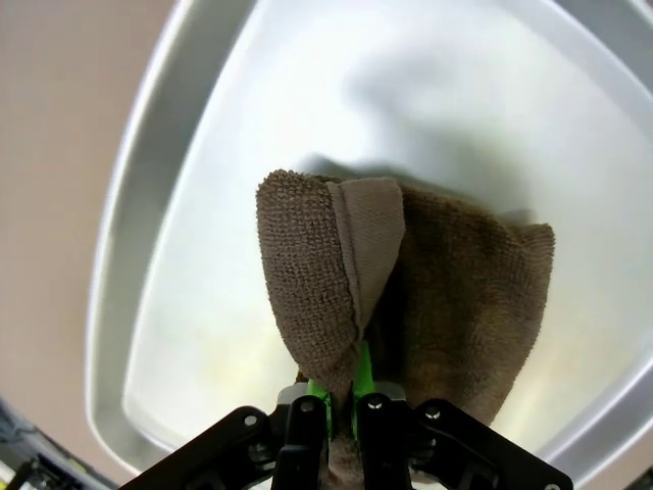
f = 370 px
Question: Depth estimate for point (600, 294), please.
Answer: 127 mm

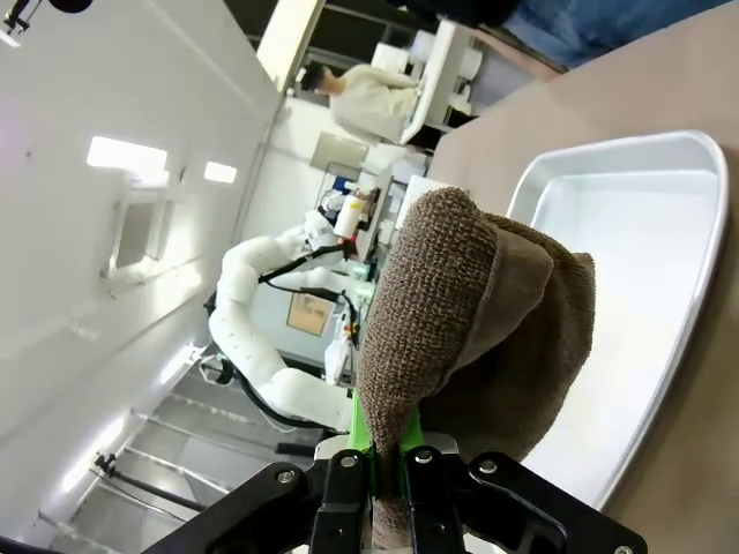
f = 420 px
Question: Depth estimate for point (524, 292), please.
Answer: 109 mm

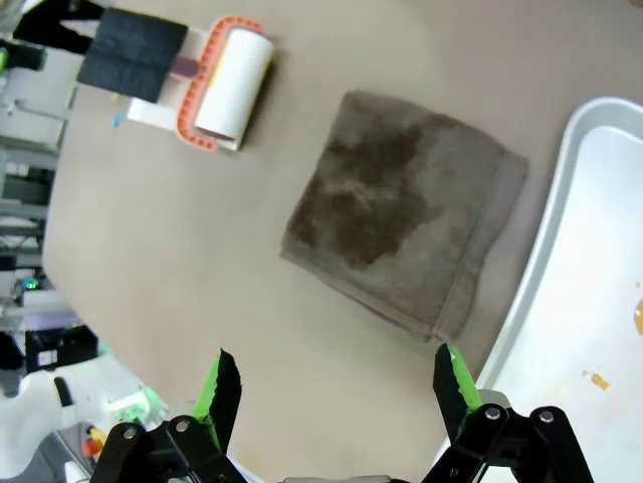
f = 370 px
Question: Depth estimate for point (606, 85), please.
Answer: 193 mm

